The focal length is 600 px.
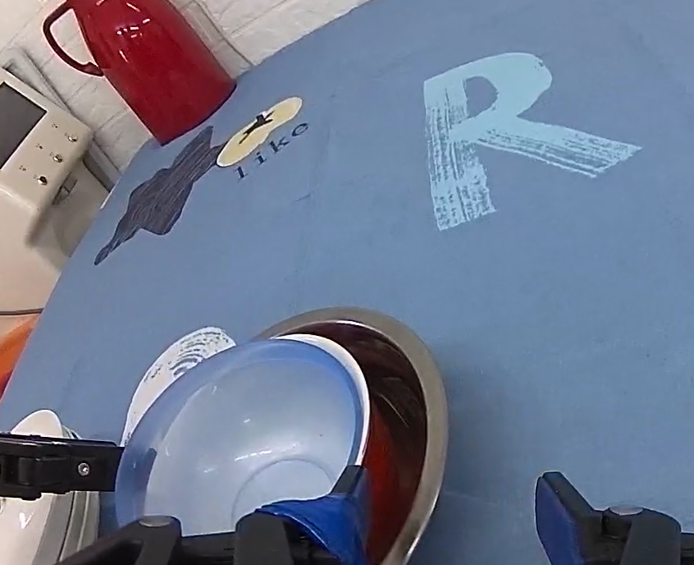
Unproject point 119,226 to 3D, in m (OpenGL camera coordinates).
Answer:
(-0.270, 0.068, -0.688)

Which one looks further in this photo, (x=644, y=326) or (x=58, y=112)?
(x=58, y=112)

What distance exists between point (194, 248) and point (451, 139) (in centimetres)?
23.7

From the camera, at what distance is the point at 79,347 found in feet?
1.718

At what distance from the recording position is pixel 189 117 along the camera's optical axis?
0.803 metres

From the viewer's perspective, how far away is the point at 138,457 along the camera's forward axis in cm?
20.4

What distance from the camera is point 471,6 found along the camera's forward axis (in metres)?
0.563

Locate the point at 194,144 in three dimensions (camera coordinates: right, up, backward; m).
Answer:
(-0.193, 0.170, -0.735)

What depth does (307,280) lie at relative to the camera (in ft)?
1.211

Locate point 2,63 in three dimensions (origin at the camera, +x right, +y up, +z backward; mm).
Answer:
(-590, 368, -864)

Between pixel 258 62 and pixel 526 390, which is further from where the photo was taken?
pixel 258 62

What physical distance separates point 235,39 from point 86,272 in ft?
1.339

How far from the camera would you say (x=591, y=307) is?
0.779 feet

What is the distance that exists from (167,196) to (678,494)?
593 millimetres

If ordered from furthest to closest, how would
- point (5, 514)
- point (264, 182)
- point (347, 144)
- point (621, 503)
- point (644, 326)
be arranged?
1. point (264, 182)
2. point (347, 144)
3. point (5, 514)
4. point (644, 326)
5. point (621, 503)

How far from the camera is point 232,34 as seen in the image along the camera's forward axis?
844 mm

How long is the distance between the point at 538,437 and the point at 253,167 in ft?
1.362

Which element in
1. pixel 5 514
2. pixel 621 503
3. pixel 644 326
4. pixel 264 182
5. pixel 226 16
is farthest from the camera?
pixel 226 16

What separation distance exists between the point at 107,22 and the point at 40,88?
0.243 m

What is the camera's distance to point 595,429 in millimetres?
200

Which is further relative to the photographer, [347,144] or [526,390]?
[347,144]

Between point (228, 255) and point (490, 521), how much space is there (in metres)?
0.311

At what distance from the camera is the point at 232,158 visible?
0.612m
